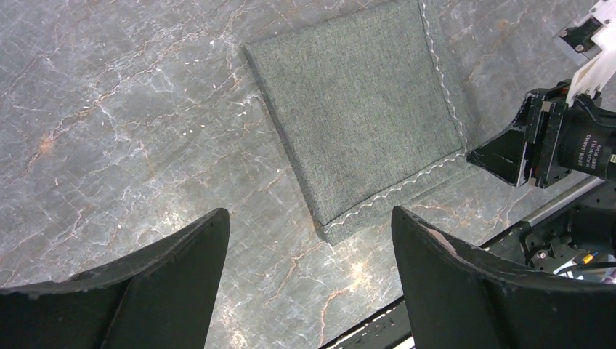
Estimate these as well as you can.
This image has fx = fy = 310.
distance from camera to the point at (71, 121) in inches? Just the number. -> 12.2
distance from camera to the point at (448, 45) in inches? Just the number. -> 16.6
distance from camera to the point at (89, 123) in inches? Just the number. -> 12.3
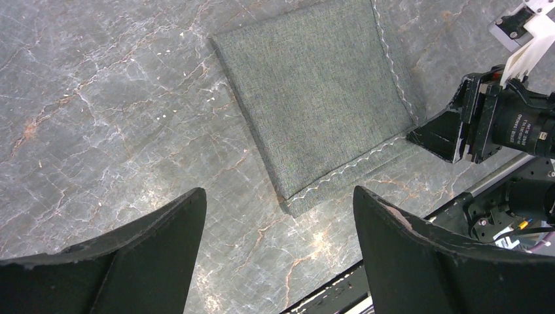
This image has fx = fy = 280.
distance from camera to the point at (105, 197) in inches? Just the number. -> 12.4
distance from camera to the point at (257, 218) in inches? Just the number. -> 14.2
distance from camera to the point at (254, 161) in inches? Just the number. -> 14.2
